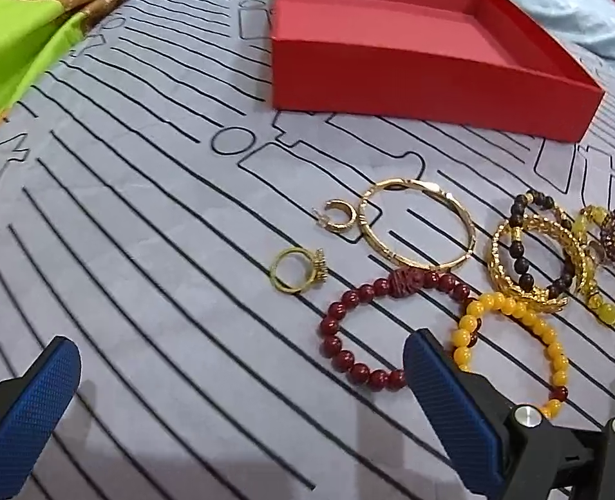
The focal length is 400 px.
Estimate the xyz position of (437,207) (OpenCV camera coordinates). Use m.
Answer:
(0.069, -0.021, 0.201)

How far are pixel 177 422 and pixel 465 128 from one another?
23.7cm

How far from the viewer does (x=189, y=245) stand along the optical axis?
173 mm

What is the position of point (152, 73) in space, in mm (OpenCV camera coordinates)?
(-111, -130, 254)

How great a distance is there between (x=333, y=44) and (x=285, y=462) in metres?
0.20

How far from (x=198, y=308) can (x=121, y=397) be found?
0.159ft

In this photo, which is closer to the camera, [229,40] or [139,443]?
[139,443]

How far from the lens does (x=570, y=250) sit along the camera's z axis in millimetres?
184

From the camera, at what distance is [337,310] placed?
0.517 ft

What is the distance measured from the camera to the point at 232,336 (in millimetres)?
152

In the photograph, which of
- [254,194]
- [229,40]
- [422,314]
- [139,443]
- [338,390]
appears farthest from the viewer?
[229,40]

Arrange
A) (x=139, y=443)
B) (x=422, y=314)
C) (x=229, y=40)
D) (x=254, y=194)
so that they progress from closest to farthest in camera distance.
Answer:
(x=139, y=443), (x=422, y=314), (x=254, y=194), (x=229, y=40)

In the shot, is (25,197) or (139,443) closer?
(139,443)

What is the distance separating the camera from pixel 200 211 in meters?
0.18

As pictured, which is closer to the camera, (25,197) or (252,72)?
(25,197)

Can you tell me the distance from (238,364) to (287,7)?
0.34 metres

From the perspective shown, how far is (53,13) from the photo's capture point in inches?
10.77

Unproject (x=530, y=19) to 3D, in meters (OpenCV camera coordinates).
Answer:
(0.221, -0.204, 0.281)

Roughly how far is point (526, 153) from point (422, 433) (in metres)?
0.20

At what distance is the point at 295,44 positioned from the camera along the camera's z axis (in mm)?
194

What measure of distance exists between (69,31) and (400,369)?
0.41 metres

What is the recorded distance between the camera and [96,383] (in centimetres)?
13.2

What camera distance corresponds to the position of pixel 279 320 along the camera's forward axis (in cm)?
15.8
